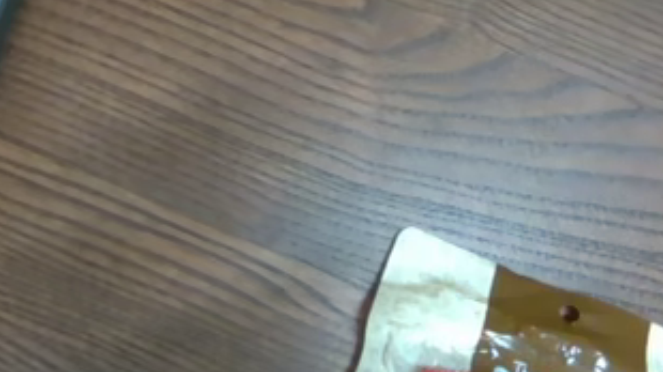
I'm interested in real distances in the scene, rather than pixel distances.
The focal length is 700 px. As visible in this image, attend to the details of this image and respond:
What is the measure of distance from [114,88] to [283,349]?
13.4 cm

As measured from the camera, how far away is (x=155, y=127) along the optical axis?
0.297 meters

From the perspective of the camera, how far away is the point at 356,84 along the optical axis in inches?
12.08

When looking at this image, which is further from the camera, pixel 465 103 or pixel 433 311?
pixel 465 103

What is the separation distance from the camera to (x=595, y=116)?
315mm

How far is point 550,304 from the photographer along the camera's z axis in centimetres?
29.6

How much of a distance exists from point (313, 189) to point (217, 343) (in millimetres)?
77

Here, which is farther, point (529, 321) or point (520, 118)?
point (520, 118)

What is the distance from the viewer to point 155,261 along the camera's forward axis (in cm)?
29.1

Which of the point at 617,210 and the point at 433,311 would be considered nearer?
the point at 433,311

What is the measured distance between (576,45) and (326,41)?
0.113m

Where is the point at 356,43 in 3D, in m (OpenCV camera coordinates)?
(0.011, -0.063, 0.309)

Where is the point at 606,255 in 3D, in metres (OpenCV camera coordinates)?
(0.118, 0.030, 0.309)

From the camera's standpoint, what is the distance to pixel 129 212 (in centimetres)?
29.2

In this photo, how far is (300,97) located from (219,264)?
0.080 metres

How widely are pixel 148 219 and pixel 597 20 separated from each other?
21.9cm

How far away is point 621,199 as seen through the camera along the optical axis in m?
0.312

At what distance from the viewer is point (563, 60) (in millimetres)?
316

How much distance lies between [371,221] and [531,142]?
79mm

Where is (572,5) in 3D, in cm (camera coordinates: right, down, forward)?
(10.8, -8.2, 31.9)

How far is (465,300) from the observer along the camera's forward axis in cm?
29.0
